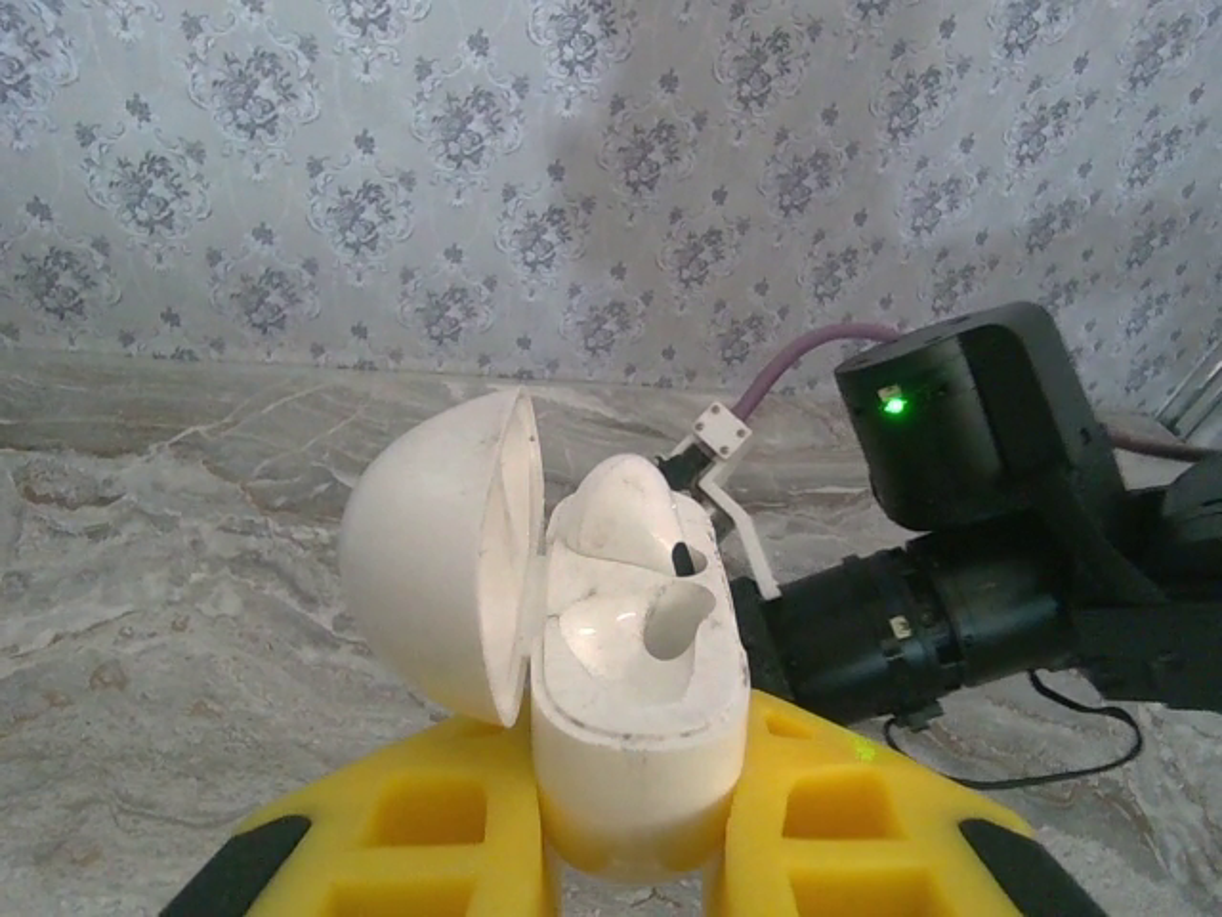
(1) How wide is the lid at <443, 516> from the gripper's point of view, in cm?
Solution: 1.9 centimetres
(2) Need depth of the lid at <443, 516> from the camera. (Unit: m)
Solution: 0.066 metres
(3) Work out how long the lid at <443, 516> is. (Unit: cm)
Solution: 2.9 centimetres
